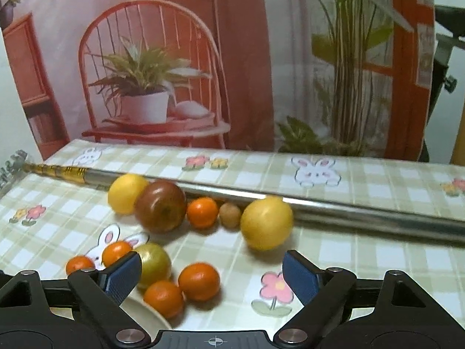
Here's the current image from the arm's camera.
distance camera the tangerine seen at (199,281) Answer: 243 millimetres
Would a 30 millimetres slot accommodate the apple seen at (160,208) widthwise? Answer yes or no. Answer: no
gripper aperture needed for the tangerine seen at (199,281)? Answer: 39 millimetres
